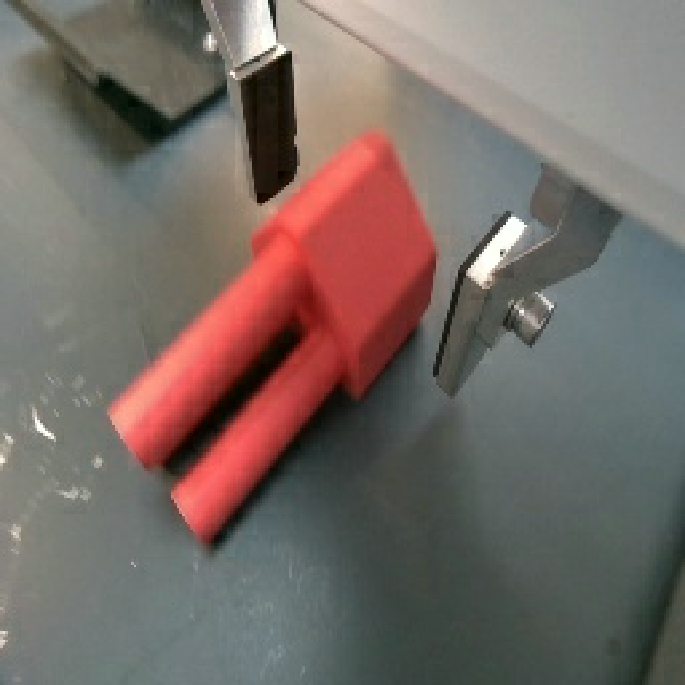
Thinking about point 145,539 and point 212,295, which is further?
point 212,295

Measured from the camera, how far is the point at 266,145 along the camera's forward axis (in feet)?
0.50

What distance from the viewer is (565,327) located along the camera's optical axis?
0.16m

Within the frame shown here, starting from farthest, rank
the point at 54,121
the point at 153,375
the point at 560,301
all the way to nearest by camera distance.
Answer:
the point at 54,121
the point at 560,301
the point at 153,375

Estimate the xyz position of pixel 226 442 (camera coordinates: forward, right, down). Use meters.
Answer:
(0.125, -0.033, 0.023)

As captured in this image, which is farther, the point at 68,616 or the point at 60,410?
the point at 60,410

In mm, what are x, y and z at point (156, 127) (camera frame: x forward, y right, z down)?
(223, -96, -87)

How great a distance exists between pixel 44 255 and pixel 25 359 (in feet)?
0.14

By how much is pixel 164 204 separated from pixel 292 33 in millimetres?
133

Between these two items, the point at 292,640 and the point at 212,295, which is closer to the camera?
the point at 292,640

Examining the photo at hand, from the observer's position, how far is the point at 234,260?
18.0 cm

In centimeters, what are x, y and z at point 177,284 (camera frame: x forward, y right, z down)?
(17.4, -6.6, -1.8)

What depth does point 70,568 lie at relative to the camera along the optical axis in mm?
125

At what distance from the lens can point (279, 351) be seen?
159 millimetres

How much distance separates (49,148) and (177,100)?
0.07 meters

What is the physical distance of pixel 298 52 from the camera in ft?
0.84

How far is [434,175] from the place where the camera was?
20.4cm

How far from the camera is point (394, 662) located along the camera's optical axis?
0.11 meters

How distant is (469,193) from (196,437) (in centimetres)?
14.6

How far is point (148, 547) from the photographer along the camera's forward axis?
12.8 centimetres

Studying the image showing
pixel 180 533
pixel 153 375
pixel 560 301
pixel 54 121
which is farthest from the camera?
pixel 54 121

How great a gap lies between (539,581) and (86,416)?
0.508ft
